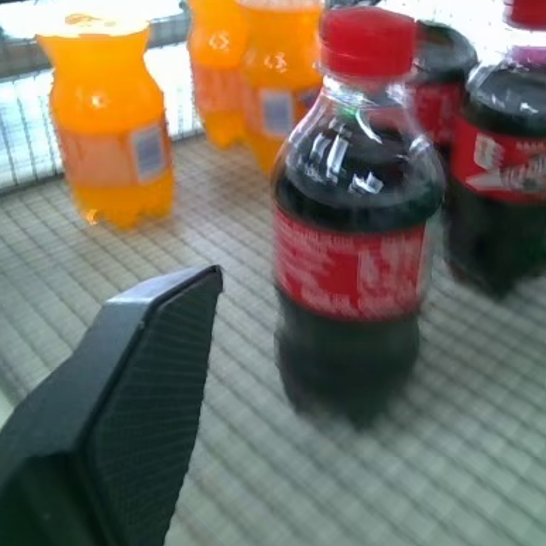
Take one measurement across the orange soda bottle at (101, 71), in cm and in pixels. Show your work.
True size ≈ 4.7 cm
Edges: (53, 81), (144, 64)
Size in the image = sqrt((144 - 53)^2 + (81 - 64)^2) = 93 px
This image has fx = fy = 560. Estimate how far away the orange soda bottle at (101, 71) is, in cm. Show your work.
Distance from the camera = focal length * true size / size in the image = 560 * 4.7 / 93 = 28.3 cm
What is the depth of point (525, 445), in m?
0.233
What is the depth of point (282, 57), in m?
0.359
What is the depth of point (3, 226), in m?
0.342
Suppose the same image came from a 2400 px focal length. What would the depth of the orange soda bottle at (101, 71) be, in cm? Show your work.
Distance from the camera = focal length * true size / size in the image = 2400 * 4.7 / 93 = 121.3 cm
